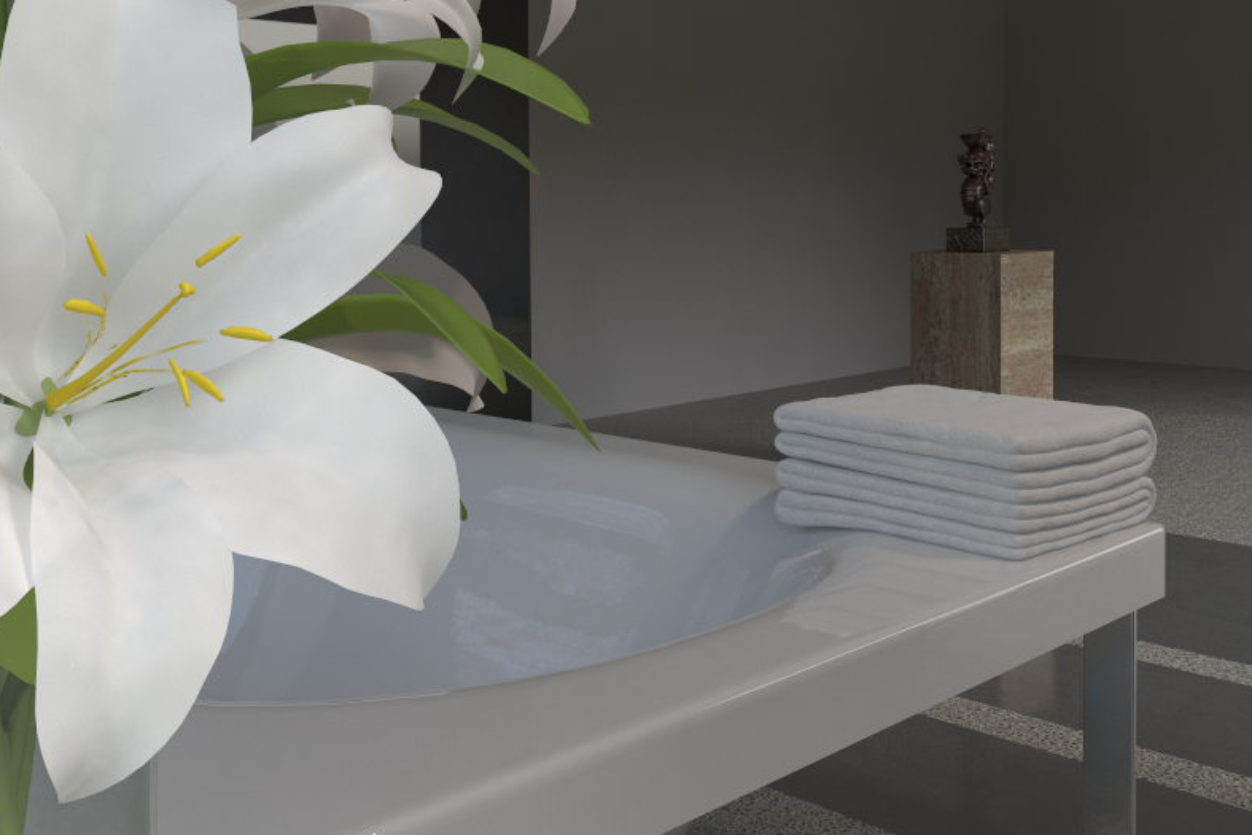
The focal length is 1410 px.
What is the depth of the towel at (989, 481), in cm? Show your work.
Endpoints: (777, 447), (1156, 493)
Real size ≈ 44.6 cm
Size in pixels = √((1156 − 777)² + (493 − 447)²) = 382 px
Depth = focal length × real size ÷ size in pixels = 1410 × 44.6 ÷ 382 = 164.6 cm
